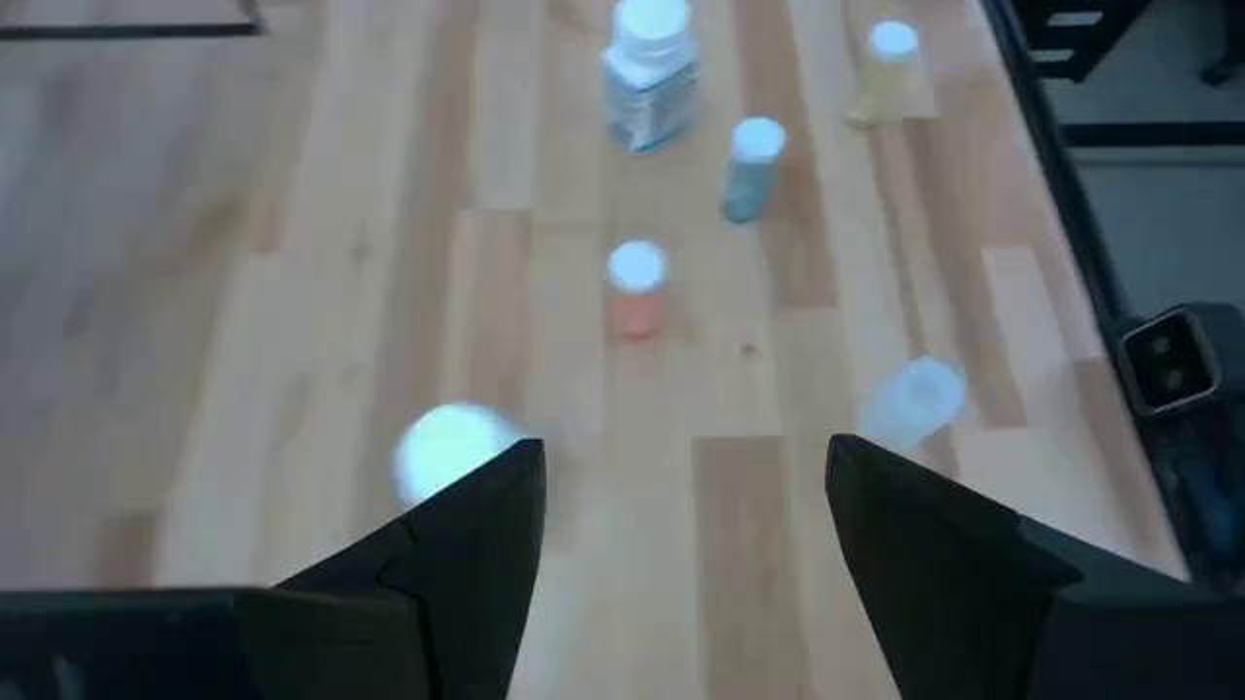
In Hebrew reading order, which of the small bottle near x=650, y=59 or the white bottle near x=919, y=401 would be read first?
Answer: the white bottle
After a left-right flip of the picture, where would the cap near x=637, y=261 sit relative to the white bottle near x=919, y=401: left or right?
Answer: right
